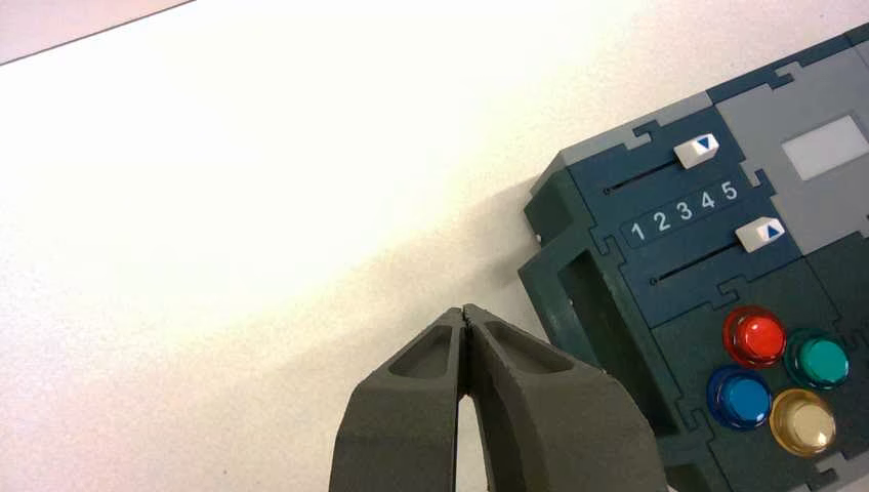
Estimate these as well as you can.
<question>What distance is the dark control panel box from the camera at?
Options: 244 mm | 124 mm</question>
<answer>244 mm</answer>
